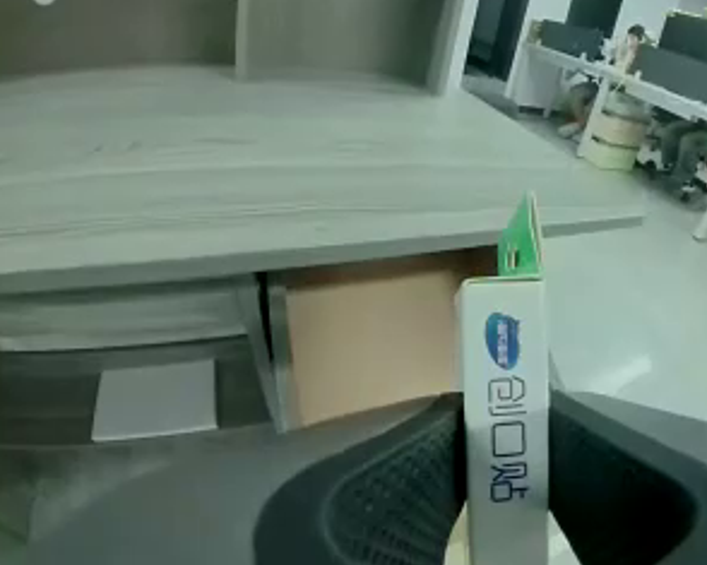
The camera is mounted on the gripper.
**Question:** Is the open wooden drawer located at <361, 342> nearer to the point the photo was taken from than the surface at <547, 224>?
**Answer:** no

**Question:** Could you check which is nearer to the camera, the surface at <299, 378> or the surface at <669, 66>?
**Answer:** the surface at <299, 378>

**Question:** The surface at <325, 345> — depth?
**Answer:** ~0.301 meters

**Question:** Does the surface at <648, 289> appear deeper in the image than the surface at <503, 474>?
**Answer:** yes

**Question:** Tell me the distance from the camera to the surface at <648, 369>.
**Answer:** ~0.929 meters

**Question:** Any idea how far the open wooden drawer located at <361, 342> is from the surface at <648, 369>?
**Answer:** ~1.148 meters

